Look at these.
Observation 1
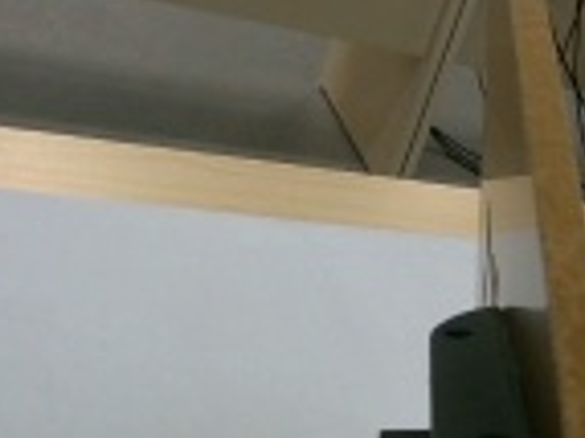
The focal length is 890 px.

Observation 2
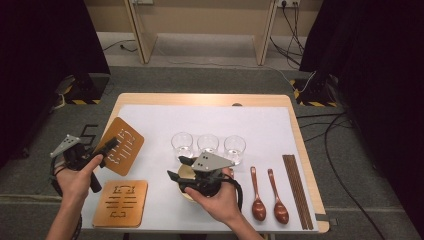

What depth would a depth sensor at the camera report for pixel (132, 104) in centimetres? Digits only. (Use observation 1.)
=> 208
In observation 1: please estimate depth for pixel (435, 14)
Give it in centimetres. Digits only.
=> 181
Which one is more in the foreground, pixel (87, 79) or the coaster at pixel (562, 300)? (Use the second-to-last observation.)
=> coaster at pixel (562, 300)
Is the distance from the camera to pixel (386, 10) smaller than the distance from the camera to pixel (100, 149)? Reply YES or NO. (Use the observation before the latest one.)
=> NO
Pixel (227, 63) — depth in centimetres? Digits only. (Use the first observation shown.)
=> 242
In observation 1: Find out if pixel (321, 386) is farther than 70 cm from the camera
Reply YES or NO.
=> NO
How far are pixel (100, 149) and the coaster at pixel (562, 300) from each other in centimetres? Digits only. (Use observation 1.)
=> 44
